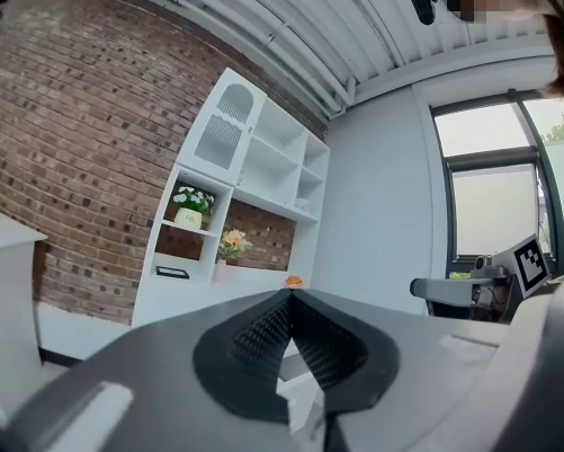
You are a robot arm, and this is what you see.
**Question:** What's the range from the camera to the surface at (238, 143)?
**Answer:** 2.7 ft

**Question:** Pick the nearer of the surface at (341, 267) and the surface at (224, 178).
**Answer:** the surface at (224, 178)

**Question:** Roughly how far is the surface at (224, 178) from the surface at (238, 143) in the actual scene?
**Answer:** 0.7 ft

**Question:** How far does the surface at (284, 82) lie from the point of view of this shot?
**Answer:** 4.7 ft

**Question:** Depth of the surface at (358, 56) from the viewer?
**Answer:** 4.0 ft

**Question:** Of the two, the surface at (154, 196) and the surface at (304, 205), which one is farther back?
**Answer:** the surface at (304, 205)

